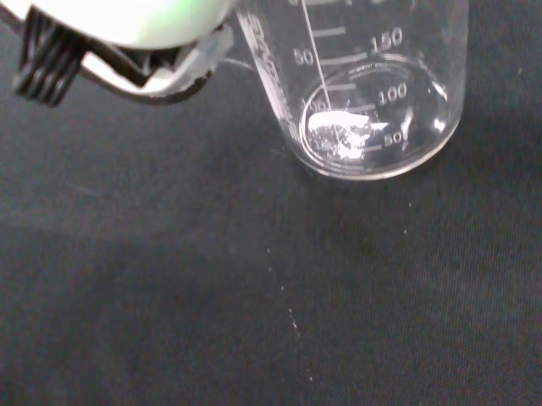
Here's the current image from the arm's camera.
[request] distance camera the spot at 507,139
[inches] Roughly is fine. Tell me briefly.
[reply] It's roughly 7 inches from the lens.
[request] The spot at 430,249: more than 4.6 inches from the lens or not? True or false?
[reply] true
[request] Based on this photo, what's the distance between the spot at 83,359 and the spot at 507,139, in inches? Roughly is fine. Tell me briefly.
[reply] Estimated: 6 inches.
[request] Find the depth of the spot at 496,100. [inches] Roughly is fine. Tell me briefly.
[reply] Approximately 7 inches.
[request] How far would I have to move to get from the spot at 496,100 to the spot at 349,171 in a straight line, in inches? Roughly is fine. Tell me briefly.
[reply] Somewhere around 2 inches.
[request] If you stretched a string from the spot at 430,249 straight to the spot at 9,221, how long would it be, in inches? Roughly is fine. Tell me briefly.
[reply] Somewhere around 7 inches.
[request] camera to the spot at 9,221 longer than camera to the spot at 349,171? True or false?
[reply] true
[request] Distance of the spot at 83,359 from the lens, in inches? Roughly is fine. Tell me briefly.
[reply] 7 inches.
